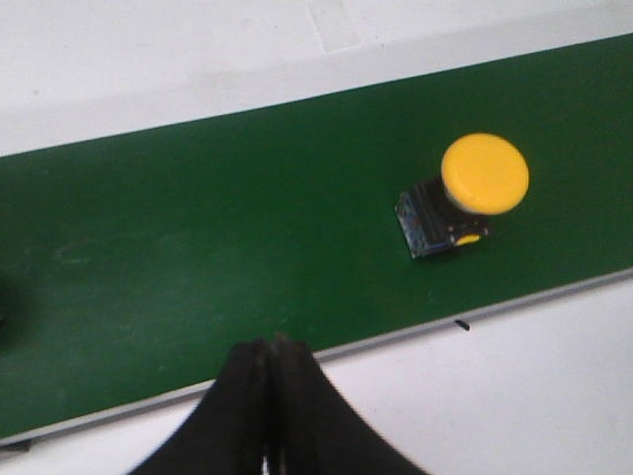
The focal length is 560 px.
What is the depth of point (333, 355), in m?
0.359
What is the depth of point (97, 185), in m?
0.305
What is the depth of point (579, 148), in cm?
34.1
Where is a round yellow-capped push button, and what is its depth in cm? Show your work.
Location: (486, 177)
Edges: (441, 174), (528, 174)
Apparent size = 528 - 441 = 87 px
Actual size: about 3.7 cm
Depth = focal length * actual size / apparent size = 560 * 3.7 / 87 = 23.8 cm
